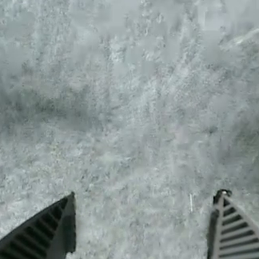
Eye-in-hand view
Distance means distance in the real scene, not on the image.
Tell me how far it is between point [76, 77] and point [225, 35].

80 millimeters or so.

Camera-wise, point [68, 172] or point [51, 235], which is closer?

Point [51, 235] is in front.

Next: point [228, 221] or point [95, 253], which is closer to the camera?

Point [228, 221], by the look of it.

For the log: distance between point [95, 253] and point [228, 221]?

Roughly 93 millimeters in a straight line.

